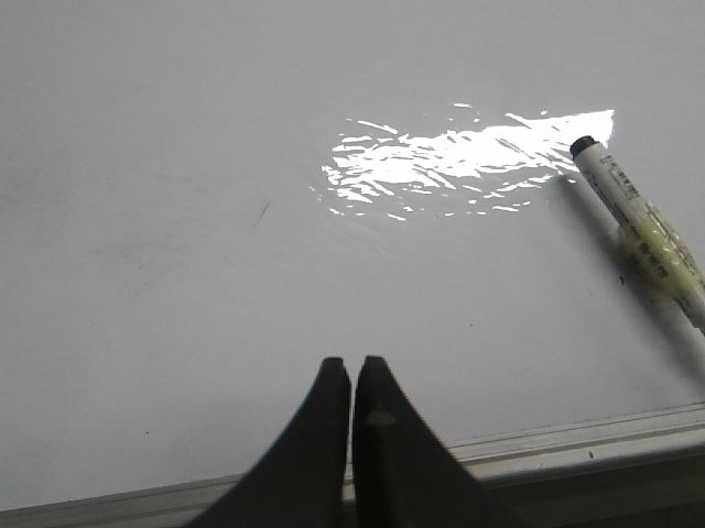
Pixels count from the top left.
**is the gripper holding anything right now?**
no, it's empty

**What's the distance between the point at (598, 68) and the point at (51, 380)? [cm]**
33.6

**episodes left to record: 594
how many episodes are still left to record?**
594 episodes

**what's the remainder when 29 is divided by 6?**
it's 5

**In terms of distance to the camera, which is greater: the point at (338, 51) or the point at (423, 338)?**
point at (338, 51)

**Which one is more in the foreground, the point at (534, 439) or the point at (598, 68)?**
point at (534, 439)

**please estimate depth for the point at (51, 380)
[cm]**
25.1

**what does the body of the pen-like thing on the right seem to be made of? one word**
Plastic

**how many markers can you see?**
There is one marker.

